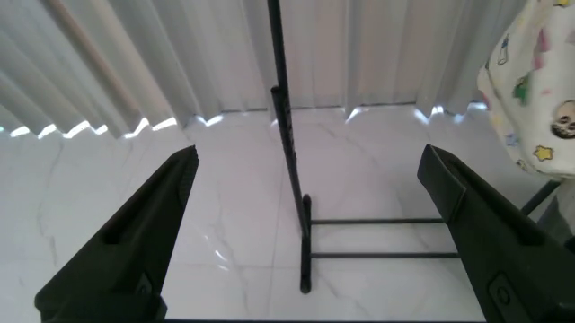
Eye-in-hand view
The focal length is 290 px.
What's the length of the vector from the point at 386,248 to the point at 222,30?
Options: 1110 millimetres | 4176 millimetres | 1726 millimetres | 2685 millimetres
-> 1110 millimetres
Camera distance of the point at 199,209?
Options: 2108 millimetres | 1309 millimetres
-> 1309 millimetres
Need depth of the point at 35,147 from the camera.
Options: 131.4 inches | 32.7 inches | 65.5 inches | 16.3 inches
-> 65.5 inches
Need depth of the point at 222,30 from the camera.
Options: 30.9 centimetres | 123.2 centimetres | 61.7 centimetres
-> 123.2 centimetres
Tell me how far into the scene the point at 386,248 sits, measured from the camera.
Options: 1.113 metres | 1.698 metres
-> 1.113 metres
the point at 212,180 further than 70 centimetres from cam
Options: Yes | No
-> Yes
